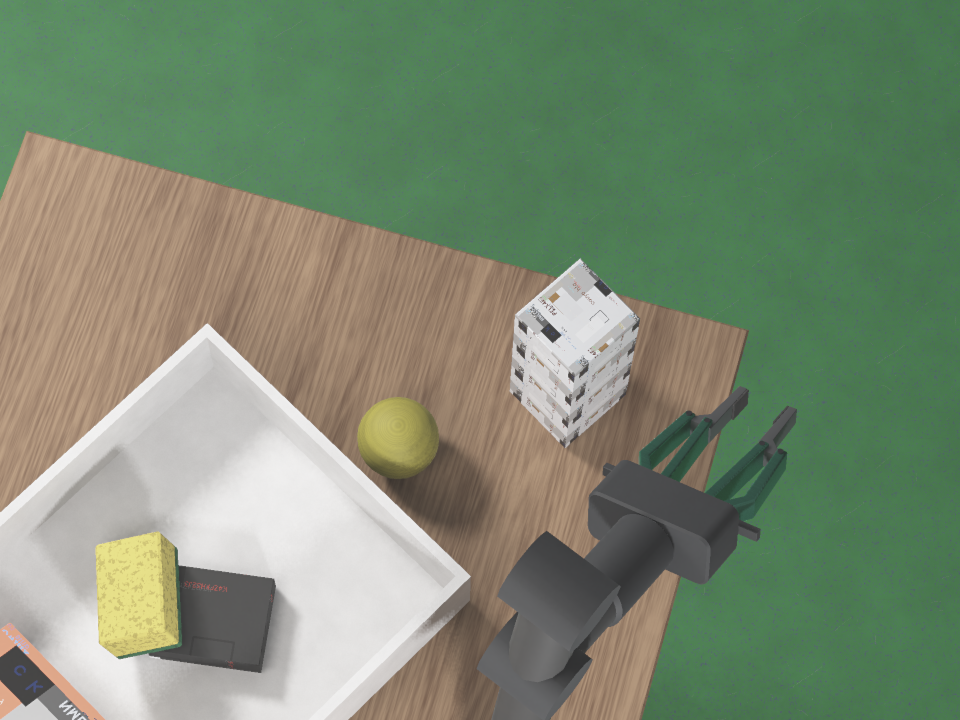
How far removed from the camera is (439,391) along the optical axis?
2.356 meters

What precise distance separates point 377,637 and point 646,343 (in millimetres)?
337

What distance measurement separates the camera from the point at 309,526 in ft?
7.587

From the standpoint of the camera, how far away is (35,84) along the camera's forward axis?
10.362 ft

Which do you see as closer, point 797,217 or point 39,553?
point 39,553

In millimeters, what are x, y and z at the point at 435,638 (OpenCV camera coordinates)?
(-36, 225, 2286)

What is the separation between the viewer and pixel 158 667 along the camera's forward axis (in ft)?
7.453

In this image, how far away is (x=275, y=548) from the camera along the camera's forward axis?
2.306 meters

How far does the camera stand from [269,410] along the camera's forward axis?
231.2 cm

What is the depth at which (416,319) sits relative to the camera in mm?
2377

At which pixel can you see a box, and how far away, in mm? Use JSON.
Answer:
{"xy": [222, 619], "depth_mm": 2259}

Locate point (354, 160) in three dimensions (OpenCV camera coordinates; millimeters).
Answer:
(-139, -220, 3132)

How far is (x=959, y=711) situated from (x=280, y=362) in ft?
3.106

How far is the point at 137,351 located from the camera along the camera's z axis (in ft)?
7.757

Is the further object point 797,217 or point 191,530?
point 797,217

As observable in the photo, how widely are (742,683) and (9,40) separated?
42.69 inches

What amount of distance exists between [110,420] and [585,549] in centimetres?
39.9

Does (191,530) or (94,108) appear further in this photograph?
(94,108)
